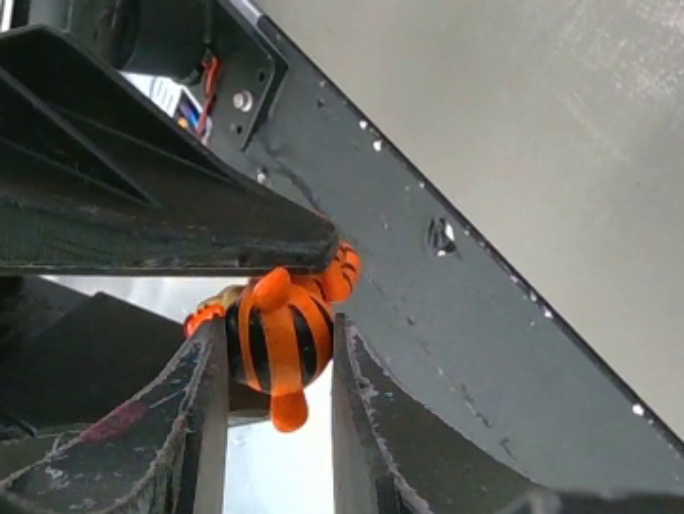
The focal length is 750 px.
is point (285,378) closer than 400 mm to the camera
Answer yes or no.
Yes.

Using depth, how far is point (624,167) from point (633,82)?
Somewhere around 34 mm.

In three-dimensional space, how far apart are point (415,300) and point (285,378)?
About 247 mm apart.

depth of point (633,82)
296 mm.

I'd like to know the distance between point (539,403) and point (457,201).
My estimate is 101 mm.

is point (624,167) nearer to camera compared to point (415,300)
Answer yes or no.
Yes.

If I'm looking through this camera, how far away is point (381,238)?
I'd say 402 mm.

